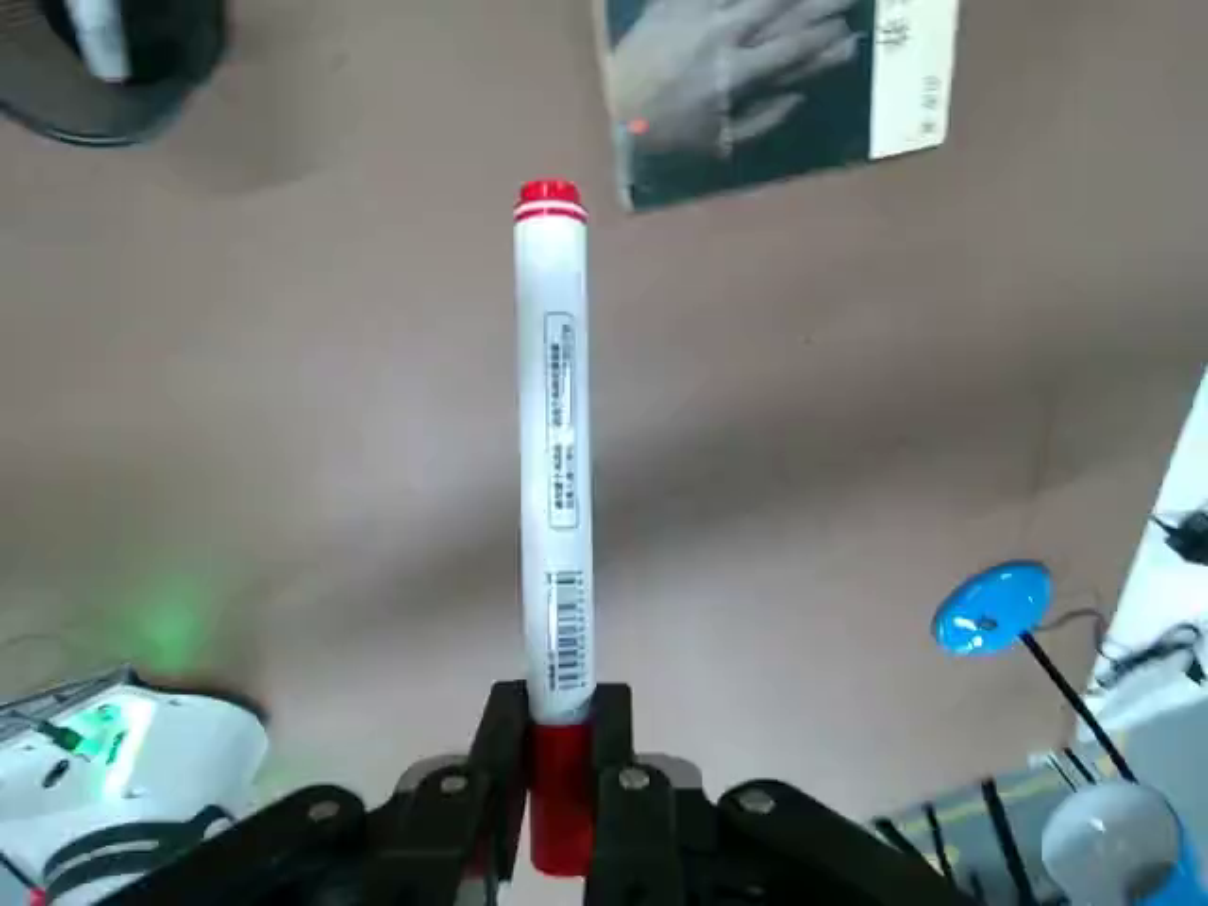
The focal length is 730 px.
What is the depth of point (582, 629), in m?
0.15
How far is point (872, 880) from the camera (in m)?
0.09
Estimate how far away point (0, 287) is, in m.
0.41
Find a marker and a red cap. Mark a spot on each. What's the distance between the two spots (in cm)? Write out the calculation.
Marker: at (552, 216), depth ≈ 15.3 cm
Red cap: at (559, 801), depth ≈ 14.6 cm
Offset across the image ≈ 12.0 cm
Depth offset = 15.3 - 14.6 = 0.7 cm
Total distance = sqrt(offset across the image^2 + depth offset^2) = sqrt(12.0^2 + 0.7^2) = 12.0 cm
